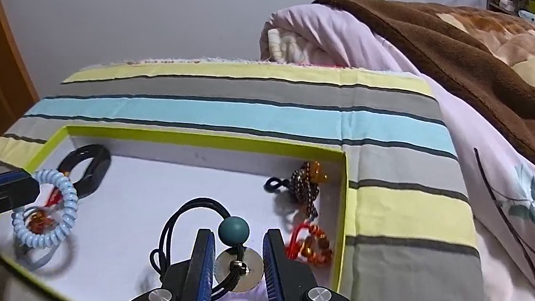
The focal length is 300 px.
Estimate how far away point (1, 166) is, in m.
0.30
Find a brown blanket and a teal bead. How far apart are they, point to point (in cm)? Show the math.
Brown blanket: pixel (460, 36), depth: about 44.6 cm
Teal bead: pixel (233, 229), depth: about 12.3 cm
Offset across the image: about 54.9 cm
Depth offset = 44.6 - 12.3 = 32.3 cm
Total distance = sqrt(offset across the image^2 + depth offset^2) = sqrt(54.9^2 + 32.3^2) = 63.7 cm
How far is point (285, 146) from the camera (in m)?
0.22
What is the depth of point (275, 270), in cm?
9.4
